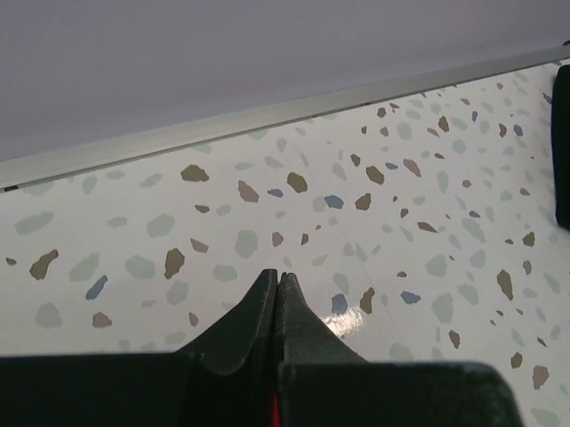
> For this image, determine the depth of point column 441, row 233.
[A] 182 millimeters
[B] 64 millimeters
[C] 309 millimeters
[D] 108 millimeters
C
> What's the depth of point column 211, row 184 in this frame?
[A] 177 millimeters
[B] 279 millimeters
B
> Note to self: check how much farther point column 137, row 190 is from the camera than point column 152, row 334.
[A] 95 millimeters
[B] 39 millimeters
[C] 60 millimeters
B
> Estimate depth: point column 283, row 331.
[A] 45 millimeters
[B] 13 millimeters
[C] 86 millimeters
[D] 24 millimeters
C
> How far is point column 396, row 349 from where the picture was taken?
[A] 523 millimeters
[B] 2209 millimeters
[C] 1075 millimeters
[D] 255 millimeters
D
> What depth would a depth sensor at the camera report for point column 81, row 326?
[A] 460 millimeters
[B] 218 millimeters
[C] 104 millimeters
B
